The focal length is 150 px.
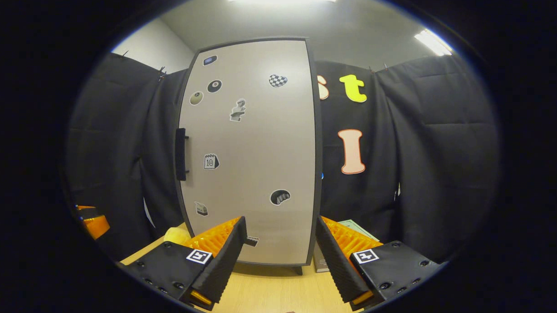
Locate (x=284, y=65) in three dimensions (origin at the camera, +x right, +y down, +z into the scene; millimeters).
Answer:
(14, -275, 311)

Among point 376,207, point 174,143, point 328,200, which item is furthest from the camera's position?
point 328,200

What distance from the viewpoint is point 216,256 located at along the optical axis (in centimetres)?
6.5

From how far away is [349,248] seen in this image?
7.4cm

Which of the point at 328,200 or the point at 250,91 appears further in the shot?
the point at 328,200

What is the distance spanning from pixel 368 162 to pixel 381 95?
57.3cm

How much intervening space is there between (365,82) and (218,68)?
1.063m

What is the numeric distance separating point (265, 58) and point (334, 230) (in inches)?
17.44

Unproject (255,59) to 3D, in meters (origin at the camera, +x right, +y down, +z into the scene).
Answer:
(-0.066, -0.306, 0.313)

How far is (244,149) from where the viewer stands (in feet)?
1.069

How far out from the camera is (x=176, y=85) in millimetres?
867

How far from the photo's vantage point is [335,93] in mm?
879

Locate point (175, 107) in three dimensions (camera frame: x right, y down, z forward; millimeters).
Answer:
(-817, -444, 872)

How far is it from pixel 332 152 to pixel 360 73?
78.3 cm

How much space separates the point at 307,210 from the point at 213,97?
0.407m

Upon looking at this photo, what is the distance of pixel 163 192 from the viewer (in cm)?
82.3

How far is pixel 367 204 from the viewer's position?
81.3 centimetres

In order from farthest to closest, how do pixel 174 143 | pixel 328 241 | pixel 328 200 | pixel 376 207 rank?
pixel 328 200 → pixel 376 207 → pixel 174 143 → pixel 328 241

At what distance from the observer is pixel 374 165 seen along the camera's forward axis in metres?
0.810

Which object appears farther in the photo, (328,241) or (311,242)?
(311,242)

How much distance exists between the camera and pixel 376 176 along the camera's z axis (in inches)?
30.80

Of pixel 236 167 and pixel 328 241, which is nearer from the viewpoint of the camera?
pixel 328 241

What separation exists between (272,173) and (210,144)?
17.3 cm
